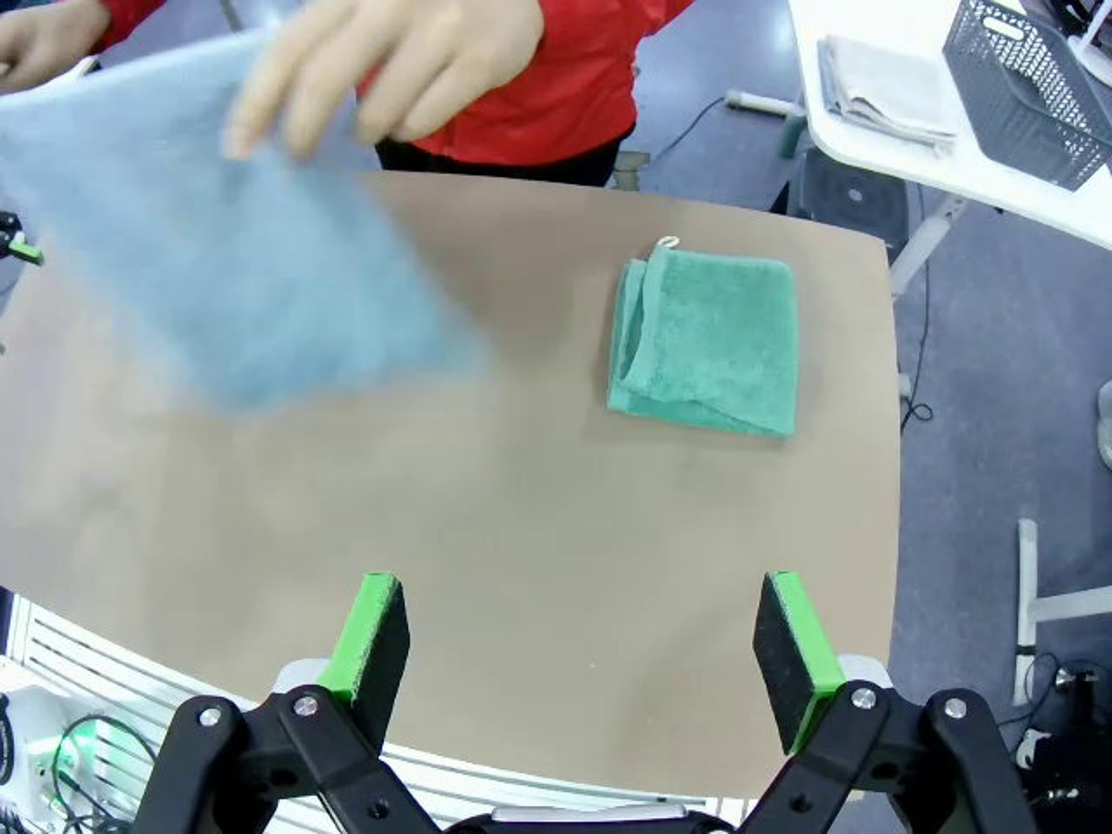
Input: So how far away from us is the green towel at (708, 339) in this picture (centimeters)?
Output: 56.7
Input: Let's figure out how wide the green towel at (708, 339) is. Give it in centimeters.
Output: 17.8
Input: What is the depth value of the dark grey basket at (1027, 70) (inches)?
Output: 29.6
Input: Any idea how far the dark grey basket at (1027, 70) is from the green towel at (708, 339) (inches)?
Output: 35.9
